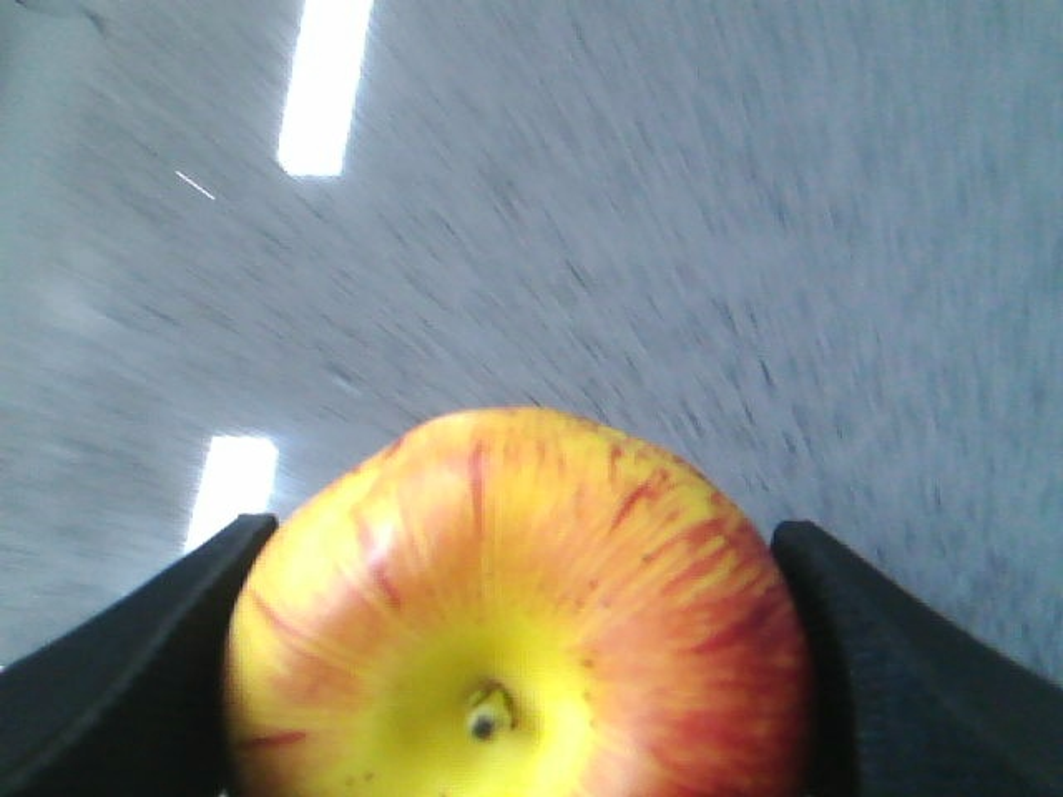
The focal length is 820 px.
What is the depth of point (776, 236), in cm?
29.0
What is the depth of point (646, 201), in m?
0.302
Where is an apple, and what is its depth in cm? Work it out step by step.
Pixel: (522, 606)
Edge pixels: (238, 601), (789, 601)
Span in the image = 789 − 238 = 551 px
Actual span ≈ 6.1 cm
Distance from the camera = focal length × actual span / span in the image = 820 × 6.1 / 551 = 9.1 cm
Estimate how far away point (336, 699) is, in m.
0.084
